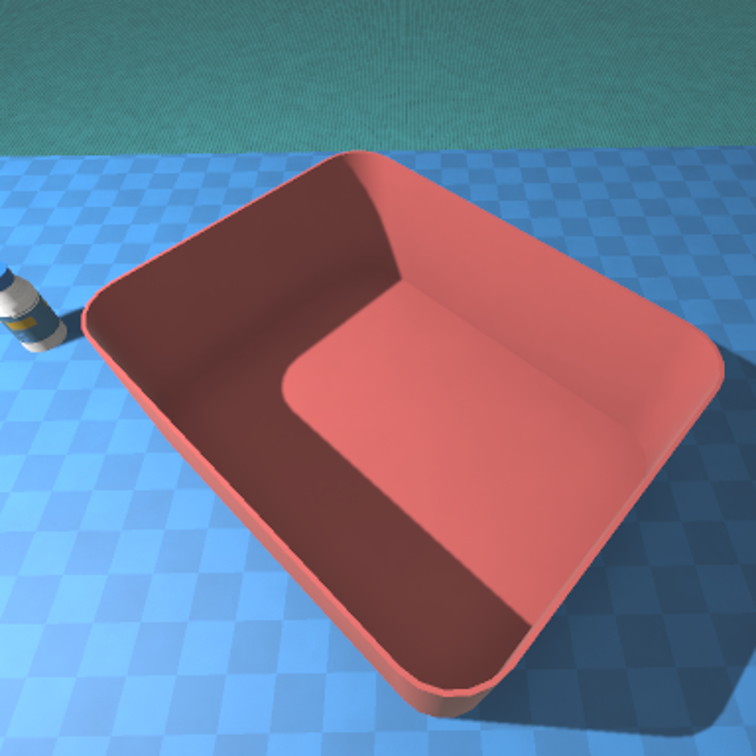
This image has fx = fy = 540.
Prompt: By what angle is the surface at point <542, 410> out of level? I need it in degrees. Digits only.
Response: 0

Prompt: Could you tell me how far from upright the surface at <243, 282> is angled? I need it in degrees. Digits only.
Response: 0

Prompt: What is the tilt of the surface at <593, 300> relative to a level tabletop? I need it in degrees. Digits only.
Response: 90

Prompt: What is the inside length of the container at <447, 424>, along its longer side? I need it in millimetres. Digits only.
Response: 380

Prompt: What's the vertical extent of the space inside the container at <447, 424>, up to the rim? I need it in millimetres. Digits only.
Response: 145

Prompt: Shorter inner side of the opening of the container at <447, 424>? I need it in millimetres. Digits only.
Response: 295

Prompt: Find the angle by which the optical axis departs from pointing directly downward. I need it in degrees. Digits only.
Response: 36

